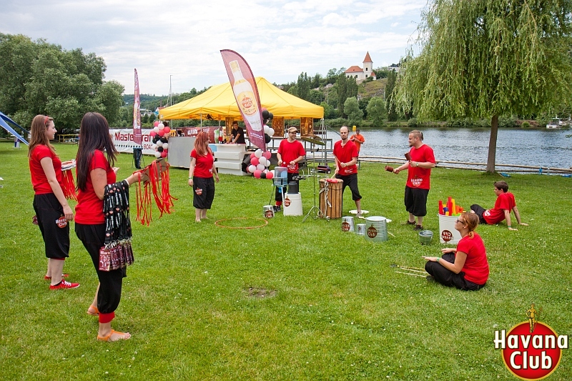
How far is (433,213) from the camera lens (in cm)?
923

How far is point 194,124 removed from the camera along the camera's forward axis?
197 feet

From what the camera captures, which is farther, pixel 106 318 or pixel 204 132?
pixel 204 132

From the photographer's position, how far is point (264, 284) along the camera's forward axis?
516 centimetres

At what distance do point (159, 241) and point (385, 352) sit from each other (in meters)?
4.55

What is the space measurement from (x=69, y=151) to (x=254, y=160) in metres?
18.0

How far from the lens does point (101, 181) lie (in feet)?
11.3

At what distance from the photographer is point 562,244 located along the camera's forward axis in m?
6.77

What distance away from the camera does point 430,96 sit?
14.5 m

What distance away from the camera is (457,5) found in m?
14.1

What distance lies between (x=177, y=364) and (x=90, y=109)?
4116 centimetres

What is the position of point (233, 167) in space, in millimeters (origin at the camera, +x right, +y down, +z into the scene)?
(-1975, -860, 15773)

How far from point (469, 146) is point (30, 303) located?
3890 centimetres

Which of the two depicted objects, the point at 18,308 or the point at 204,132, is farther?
the point at 204,132

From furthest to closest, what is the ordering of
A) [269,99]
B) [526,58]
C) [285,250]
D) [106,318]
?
[269,99] → [526,58] → [285,250] → [106,318]

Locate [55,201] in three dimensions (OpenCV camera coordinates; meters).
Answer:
(-2.66, 0.13, 4.84)

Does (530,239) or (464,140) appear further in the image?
(464,140)

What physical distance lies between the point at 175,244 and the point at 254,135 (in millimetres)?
6219

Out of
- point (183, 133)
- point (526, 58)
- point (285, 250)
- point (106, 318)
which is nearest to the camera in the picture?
point (106, 318)

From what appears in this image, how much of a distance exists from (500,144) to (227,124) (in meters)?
31.5

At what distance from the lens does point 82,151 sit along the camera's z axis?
3.44 m

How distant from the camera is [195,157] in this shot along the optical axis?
8.25 m

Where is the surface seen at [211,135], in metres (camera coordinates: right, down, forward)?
(-3.10, -2.31, 17.59)
